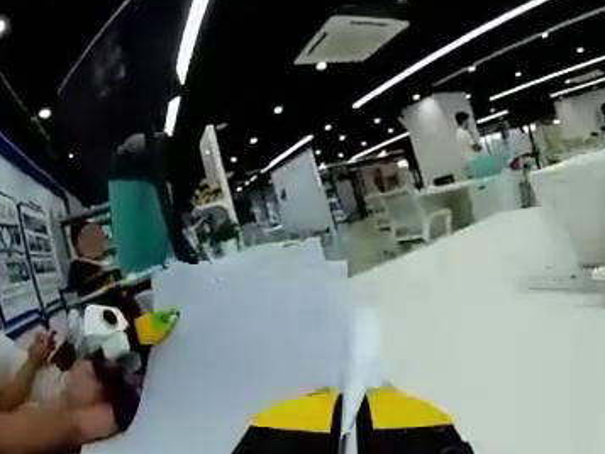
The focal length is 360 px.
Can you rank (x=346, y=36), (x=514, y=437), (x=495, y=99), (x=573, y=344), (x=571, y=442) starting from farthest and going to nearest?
1. (x=495, y=99)
2. (x=346, y=36)
3. (x=573, y=344)
4. (x=514, y=437)
5. (x=571, y=442)

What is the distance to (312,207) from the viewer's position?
2810mm

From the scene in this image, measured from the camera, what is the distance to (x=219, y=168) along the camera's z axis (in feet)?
11.983

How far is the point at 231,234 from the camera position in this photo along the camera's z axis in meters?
3.412

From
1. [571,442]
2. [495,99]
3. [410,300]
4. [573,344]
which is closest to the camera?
[571,442]

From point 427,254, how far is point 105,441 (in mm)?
753

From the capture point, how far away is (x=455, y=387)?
0.262m

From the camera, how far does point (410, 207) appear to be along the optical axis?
3.437 m

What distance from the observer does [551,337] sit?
266 mm

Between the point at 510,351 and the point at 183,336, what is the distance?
0.313m

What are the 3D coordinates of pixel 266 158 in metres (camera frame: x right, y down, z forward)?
(-0.564, -1.060, 5.467)

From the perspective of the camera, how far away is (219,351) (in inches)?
11.90

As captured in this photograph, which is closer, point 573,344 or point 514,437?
point 514,437

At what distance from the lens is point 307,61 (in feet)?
11.481

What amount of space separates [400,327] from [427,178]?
5207 millimetres

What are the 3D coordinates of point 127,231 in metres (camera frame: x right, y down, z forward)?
(-0.461, 0.010, 0.861)

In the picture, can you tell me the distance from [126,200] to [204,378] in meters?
0.714

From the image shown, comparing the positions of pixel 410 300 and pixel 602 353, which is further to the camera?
pixel 410 300

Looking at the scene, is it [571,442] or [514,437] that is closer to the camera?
[571,442]

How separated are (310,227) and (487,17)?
3305mm

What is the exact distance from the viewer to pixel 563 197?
339mm

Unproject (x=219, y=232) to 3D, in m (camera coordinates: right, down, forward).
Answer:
(-0.797, 0.056, 3.361)

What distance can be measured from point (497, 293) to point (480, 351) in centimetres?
16.0
